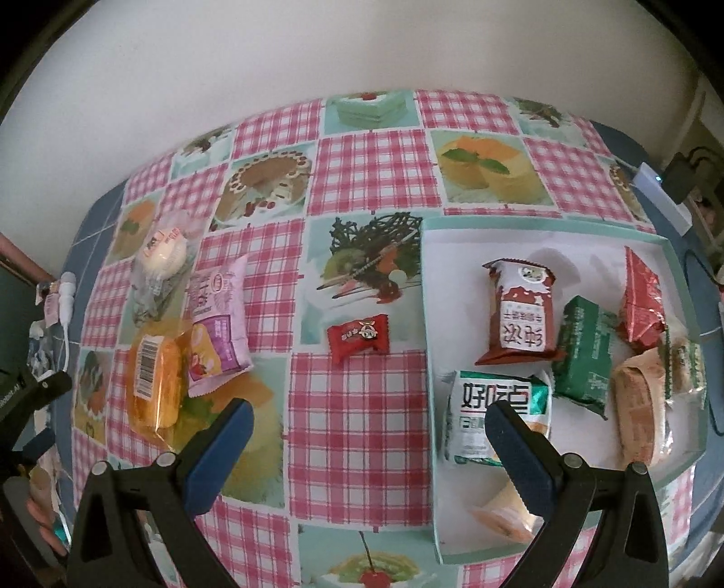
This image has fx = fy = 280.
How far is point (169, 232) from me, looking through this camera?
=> 213 millimetres
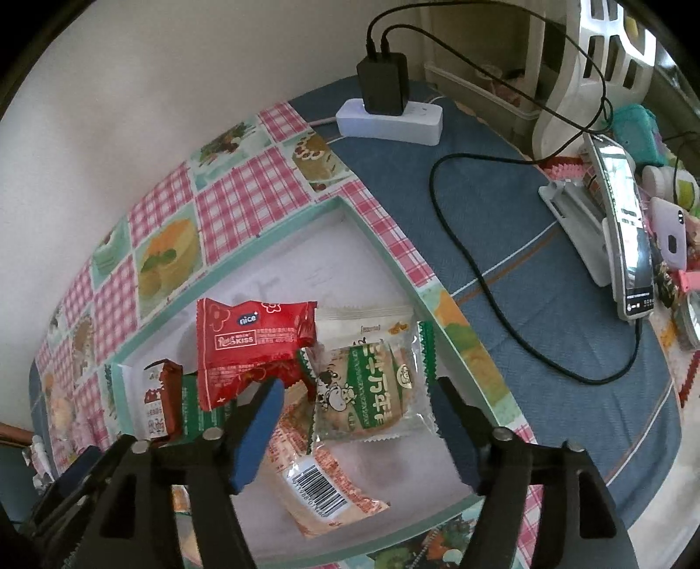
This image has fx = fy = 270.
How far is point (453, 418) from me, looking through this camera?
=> 82 millimetres
